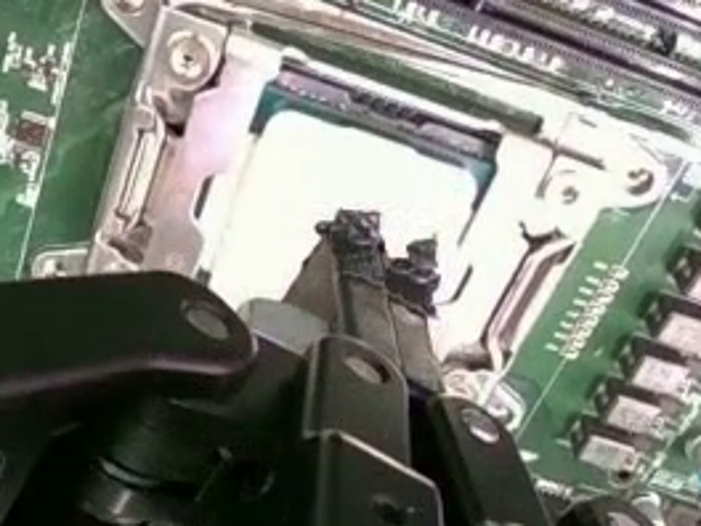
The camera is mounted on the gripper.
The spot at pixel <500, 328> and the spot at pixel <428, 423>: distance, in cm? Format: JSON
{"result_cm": 8.3}

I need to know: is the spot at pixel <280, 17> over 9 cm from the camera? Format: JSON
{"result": true}

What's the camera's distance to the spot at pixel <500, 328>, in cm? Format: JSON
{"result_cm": 20.3}

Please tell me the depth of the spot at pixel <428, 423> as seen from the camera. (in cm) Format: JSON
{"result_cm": 12.3}

